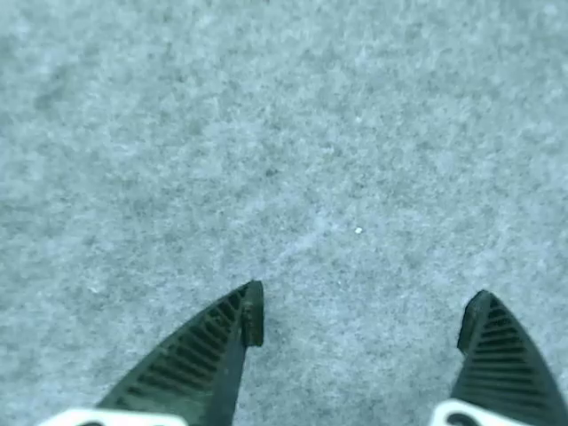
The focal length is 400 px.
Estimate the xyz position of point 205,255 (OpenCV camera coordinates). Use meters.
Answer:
(-0.028, 0.013, 0.126)

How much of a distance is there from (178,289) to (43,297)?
4.0 cm

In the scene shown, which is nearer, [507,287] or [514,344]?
[514,344]

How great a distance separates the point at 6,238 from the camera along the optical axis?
119 mm

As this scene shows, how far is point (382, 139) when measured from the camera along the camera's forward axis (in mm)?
128

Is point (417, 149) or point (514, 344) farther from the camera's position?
point (417, 149)

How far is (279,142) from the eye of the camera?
124 millimetres

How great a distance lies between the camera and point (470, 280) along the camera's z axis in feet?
0.444

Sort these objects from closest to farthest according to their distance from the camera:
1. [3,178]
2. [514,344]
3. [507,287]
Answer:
1. [514,344]
2. [3,178]
3. [507,287]

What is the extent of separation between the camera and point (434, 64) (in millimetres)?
127

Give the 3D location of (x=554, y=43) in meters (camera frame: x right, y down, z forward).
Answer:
(0.085, -0.055, 0.130)

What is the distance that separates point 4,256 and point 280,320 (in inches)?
3.37

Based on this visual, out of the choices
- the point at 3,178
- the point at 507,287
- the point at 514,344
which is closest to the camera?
the point at 514,344

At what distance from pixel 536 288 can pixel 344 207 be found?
2.88 inches

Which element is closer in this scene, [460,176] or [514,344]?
[514,344]

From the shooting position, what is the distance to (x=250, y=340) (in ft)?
0.364

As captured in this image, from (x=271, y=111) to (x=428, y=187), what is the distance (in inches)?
2.21

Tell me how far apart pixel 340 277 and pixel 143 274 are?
62 mm

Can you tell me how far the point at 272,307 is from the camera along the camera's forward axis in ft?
0.427

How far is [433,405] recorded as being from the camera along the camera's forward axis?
0.139 metres

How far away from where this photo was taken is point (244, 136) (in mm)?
123

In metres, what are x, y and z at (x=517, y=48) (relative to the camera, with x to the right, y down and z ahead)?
(0.072, -0.053, 0.129)

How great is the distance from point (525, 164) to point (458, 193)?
2.5 cm
